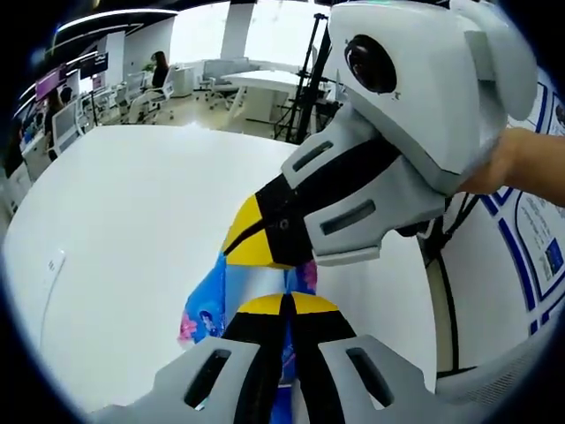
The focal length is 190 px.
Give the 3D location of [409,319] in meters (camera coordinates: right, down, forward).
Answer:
(0.158, 0.144, 0.176)

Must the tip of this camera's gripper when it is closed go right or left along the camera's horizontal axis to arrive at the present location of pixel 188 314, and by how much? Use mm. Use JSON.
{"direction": "left", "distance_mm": 75}

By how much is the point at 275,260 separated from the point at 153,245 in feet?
0.63

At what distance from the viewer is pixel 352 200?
0.08m

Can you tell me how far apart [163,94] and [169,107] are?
97.6 centimetres

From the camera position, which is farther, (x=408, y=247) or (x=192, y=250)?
(x=408, y=247)

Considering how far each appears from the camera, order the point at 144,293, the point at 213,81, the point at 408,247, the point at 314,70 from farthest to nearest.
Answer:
1. the point at 213,81
2. the point at 314,70
3. the point at 408,247
4. the point at 144,293

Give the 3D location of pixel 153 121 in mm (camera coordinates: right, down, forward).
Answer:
(-2194, -1429, 2167)

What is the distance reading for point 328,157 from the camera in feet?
0.32

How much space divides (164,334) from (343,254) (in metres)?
0.18

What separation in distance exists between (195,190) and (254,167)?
0.12 metres

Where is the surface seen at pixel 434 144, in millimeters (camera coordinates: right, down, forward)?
(46, -21, 43)

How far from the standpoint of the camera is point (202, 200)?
0.26 m

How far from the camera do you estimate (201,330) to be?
0.10 meters

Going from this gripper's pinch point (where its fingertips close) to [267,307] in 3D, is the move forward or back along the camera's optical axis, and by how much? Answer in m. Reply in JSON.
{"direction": "back", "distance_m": 0.039}

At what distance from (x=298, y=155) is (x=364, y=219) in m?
0.06

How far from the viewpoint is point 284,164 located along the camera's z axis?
0.11m

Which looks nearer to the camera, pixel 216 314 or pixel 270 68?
pixel 216 314

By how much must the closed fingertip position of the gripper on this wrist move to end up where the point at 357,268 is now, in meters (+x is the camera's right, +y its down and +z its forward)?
(0.091, 0.025, 0.100)

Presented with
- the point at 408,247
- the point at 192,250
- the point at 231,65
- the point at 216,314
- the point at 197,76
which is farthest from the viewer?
the point at 197,76

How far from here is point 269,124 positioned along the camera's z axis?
8.294ft

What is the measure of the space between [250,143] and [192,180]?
0.563 ft

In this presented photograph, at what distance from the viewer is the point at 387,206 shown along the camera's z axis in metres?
0.07

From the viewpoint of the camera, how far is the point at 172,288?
15.9cm

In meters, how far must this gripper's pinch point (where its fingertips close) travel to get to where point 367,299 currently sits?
0.13

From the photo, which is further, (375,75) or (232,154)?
(232,154)

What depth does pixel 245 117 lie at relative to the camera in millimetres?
2525
